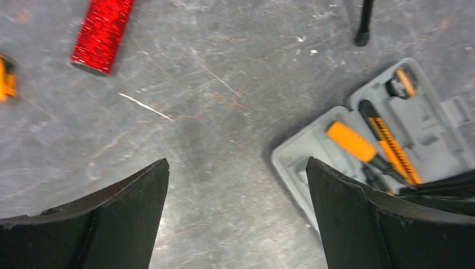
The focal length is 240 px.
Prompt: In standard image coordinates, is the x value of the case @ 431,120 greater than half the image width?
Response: yes

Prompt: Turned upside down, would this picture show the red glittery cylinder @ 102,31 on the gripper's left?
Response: no

